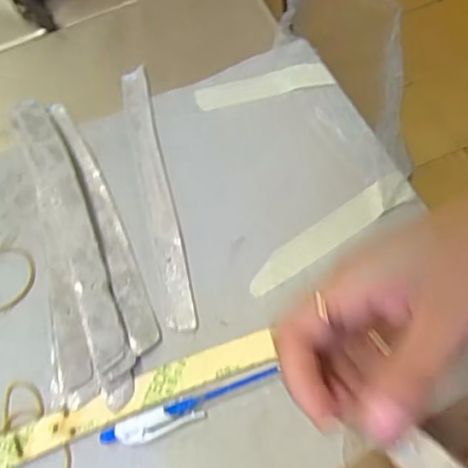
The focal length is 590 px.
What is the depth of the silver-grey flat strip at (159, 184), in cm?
38.3
